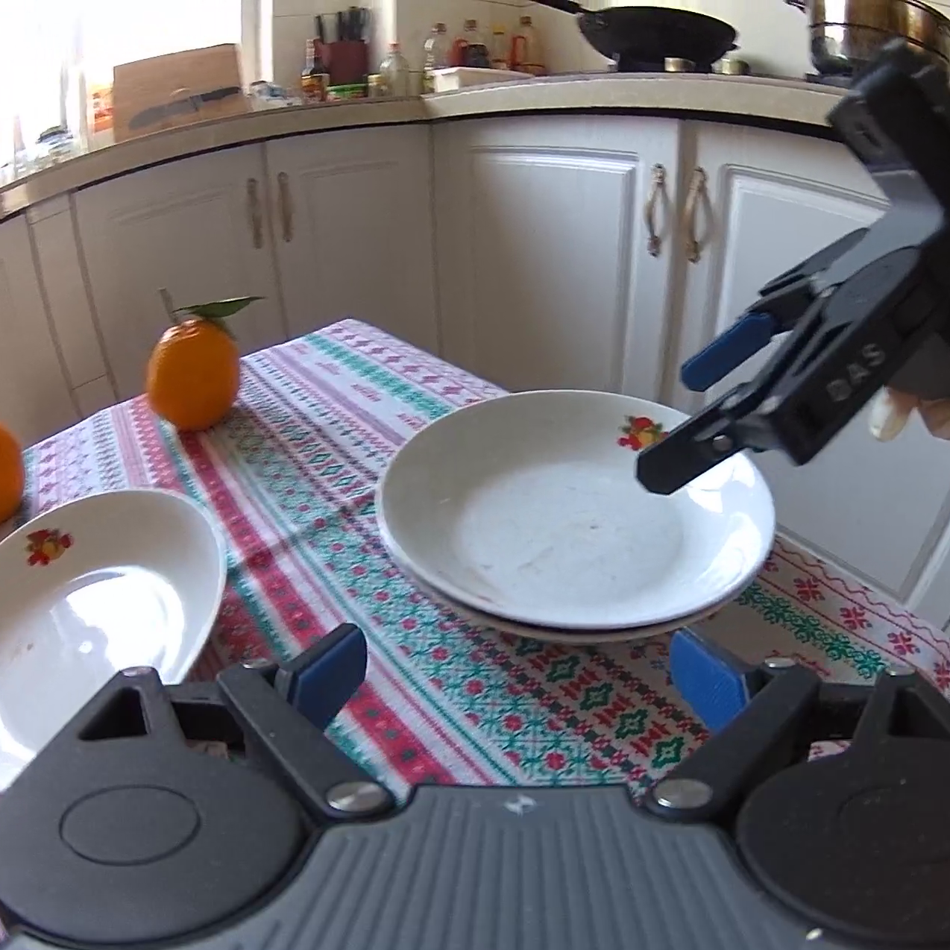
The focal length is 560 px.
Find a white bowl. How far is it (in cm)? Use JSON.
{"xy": [113, 580], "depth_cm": 23.5}
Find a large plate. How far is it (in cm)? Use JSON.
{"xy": [519, 509], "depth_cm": 27.6}
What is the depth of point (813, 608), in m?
0.233
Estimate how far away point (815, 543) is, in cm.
77.8
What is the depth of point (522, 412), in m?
0.309
